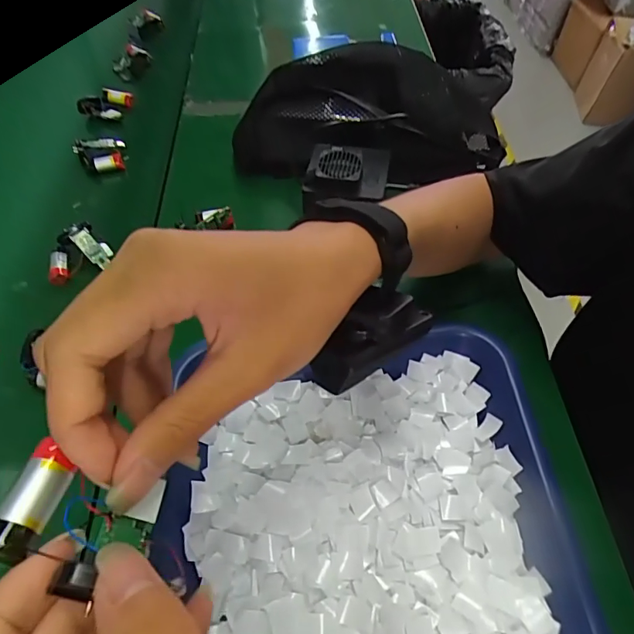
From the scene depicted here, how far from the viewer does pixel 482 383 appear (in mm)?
337

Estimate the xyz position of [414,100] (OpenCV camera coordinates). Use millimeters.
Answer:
(114, -252, 530)

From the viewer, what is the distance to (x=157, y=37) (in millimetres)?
674

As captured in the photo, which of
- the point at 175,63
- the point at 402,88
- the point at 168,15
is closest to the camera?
the point at 402,88

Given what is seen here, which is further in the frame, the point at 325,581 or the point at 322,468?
the point at 322,468

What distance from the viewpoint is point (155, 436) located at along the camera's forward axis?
151 mm

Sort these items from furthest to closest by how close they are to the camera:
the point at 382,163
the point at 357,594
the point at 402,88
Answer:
1. the point at 402,88
2. the point at 382,163
3. the point at 357,594

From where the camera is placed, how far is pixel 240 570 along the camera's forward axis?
0.280m

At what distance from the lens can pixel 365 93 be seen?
51.0 centimetres

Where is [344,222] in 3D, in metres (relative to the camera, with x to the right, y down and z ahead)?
(0.013, -0.044, 0.212)

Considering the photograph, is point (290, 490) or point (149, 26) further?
point (149, 26)

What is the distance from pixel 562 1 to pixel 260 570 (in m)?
2.876

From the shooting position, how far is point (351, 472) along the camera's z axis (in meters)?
0.303

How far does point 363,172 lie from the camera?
42.1 centimetres

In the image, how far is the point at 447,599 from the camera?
264 millimetres

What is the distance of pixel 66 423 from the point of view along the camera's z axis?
0.139 metres

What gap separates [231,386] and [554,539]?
23.6 cm

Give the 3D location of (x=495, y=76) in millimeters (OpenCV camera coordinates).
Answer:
(396, -531, 1007)

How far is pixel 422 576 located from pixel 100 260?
1.224 feet

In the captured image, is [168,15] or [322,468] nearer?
[322,468]

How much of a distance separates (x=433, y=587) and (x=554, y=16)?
2.789 m

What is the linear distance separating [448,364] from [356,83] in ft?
1.076

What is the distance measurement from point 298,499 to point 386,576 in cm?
7.0
